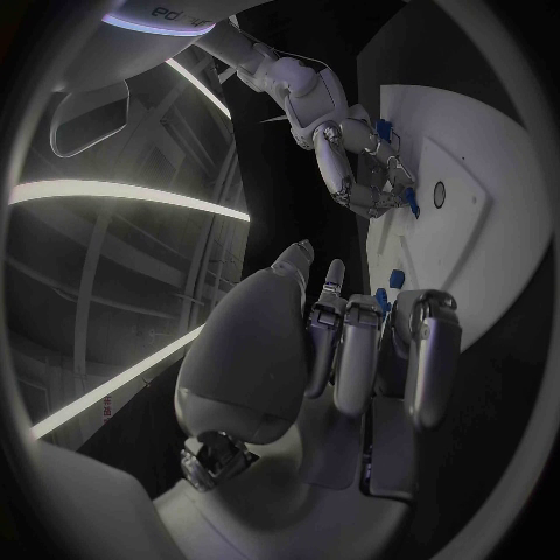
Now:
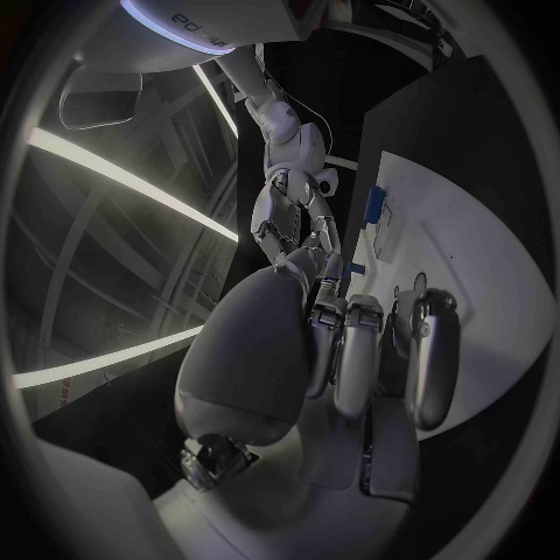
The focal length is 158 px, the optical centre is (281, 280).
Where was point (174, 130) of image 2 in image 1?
[165, 131]
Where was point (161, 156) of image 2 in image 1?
[159, 161]
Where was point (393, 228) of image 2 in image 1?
[404, 152]
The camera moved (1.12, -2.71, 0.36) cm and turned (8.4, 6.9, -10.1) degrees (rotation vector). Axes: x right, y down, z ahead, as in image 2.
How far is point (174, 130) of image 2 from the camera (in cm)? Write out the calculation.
In image 1: (165, 131)
Lens distortion: too large to triangulate
Depth ~ 176.7 cm
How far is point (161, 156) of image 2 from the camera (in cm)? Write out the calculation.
In image 1: (159, 161)
Lens distortion: too large to triangulate
Depth ~ 176.5 cm
